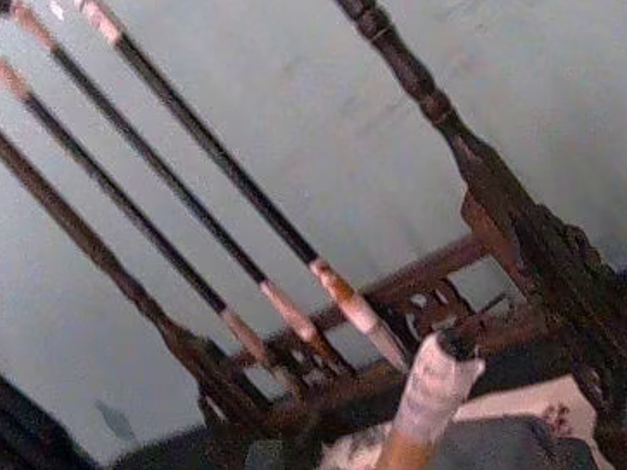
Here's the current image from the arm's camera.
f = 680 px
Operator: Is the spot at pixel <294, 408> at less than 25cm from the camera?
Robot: no
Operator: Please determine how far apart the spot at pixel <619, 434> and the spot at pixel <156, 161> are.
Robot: It comes to 25.0cm.
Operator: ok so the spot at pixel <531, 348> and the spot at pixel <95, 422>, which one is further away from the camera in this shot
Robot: The farther one is the spot at pixel <95, 422>.
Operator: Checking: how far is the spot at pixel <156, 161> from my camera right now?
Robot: 35.3cm or so.
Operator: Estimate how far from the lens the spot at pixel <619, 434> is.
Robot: I'd say 25.8cm.
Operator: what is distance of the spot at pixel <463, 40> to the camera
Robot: Depth: 36.9cm.
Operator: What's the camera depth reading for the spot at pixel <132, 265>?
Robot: Around 66.4cm.
